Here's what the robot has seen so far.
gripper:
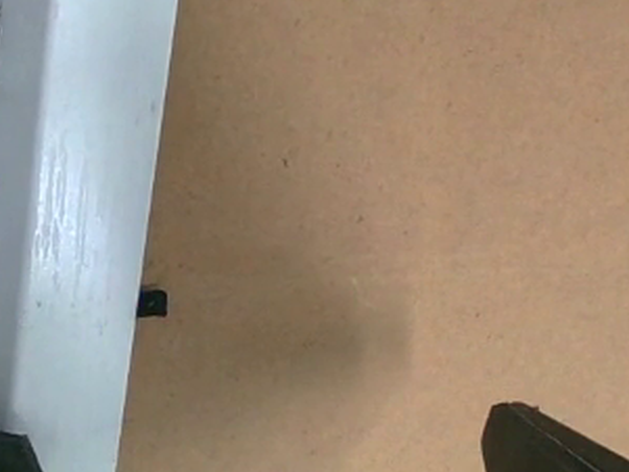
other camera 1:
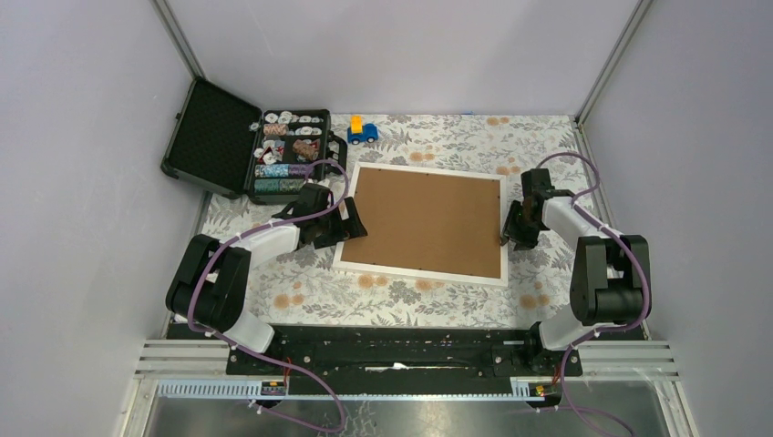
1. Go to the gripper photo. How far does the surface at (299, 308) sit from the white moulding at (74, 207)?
5.3 cm
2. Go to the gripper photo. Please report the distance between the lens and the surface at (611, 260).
It's about 20.1 cm away.
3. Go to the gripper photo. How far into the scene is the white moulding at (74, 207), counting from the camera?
Looks like 12.9 cm.
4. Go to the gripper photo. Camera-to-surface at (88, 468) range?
14.0 cm, roughly.
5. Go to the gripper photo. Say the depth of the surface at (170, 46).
I'd say 14.3 cm.
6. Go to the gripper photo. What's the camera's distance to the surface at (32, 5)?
The depth is 12.6 cm.
